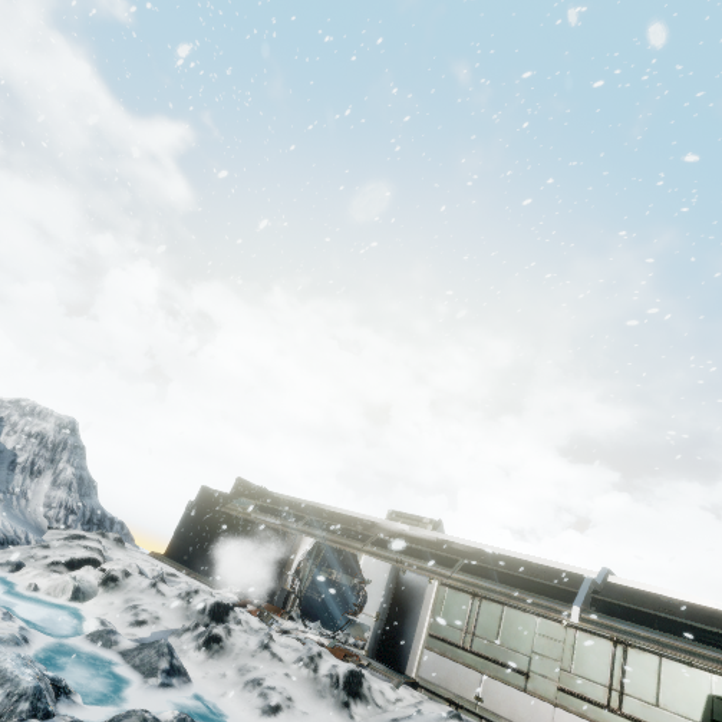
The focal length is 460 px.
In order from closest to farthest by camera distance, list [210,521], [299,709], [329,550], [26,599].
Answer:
[299,709], [26,599], [210,521], [329,550]

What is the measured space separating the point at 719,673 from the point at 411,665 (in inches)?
290

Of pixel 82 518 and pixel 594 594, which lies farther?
pixel 82 518

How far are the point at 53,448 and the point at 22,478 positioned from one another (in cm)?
216

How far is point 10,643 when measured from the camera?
8.30 m

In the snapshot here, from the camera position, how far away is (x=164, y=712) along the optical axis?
7.35 meters

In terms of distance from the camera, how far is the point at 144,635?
11.4m

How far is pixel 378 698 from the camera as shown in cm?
1075

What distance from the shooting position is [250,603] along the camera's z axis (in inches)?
630

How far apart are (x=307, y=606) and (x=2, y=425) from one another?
17.3 m

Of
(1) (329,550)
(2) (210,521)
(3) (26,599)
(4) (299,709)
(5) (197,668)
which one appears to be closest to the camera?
(4) (299,709)

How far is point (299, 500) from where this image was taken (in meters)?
22.8

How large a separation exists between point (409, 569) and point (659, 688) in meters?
7.00

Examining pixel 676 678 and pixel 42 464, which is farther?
pixel 42 464

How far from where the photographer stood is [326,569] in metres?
26.0

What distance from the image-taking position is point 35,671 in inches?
265

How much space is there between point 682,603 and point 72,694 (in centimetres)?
1439

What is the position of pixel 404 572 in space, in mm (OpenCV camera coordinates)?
(1388, 6847, 14391)

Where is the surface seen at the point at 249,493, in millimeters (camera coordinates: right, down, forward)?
(-6023, 7243, 24446)

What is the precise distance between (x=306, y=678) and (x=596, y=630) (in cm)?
709

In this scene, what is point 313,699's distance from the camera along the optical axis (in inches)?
386

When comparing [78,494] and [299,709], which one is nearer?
[299,709]

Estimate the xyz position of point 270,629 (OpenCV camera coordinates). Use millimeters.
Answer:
(-2862, 8579, 14145)
